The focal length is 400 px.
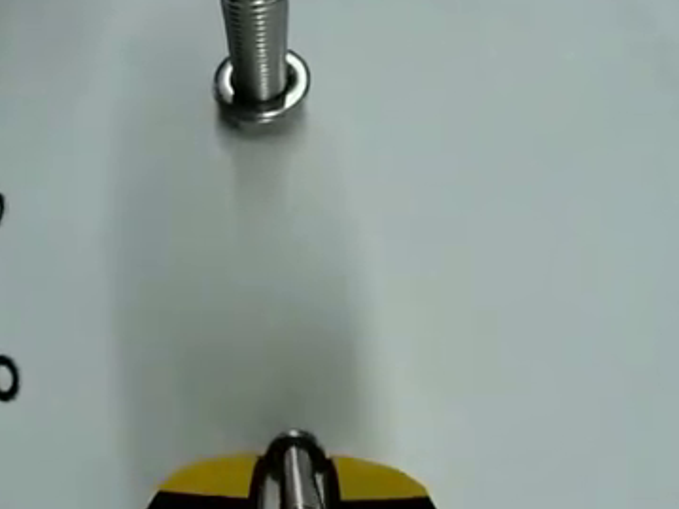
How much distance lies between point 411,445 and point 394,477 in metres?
0.046

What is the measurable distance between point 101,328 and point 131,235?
3.7 centimetres

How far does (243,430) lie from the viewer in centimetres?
12.5

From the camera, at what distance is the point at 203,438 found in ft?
0.401

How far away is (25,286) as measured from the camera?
12.4cm

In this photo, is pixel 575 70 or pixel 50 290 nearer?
pixel 50 290

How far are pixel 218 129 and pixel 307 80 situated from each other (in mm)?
41

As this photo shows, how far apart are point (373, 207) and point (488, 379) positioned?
79 millimetres

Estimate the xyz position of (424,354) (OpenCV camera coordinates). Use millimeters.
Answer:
(31, 35, 140)

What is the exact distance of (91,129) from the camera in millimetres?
144

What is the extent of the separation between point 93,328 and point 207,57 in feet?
0.412

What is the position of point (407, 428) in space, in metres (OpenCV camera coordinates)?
(0.026, 0.061, 0.133)

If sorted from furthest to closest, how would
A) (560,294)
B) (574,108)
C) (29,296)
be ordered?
(574,108) → (560,294) → (29,296)

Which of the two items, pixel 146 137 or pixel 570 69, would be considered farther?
pixel 570 69

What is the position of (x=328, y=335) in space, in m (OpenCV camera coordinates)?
(-0.004, 0.028, 0.137)

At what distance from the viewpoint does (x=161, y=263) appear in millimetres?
135

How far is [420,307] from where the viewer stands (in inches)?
5.66

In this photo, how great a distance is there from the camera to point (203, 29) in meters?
0.163

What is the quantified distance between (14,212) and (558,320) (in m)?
0.238

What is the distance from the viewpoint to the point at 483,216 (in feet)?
0.512

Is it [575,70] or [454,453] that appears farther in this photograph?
[575,70]

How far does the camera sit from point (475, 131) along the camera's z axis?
16.6cm

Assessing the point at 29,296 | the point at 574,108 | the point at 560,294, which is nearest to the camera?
the point at 29,296
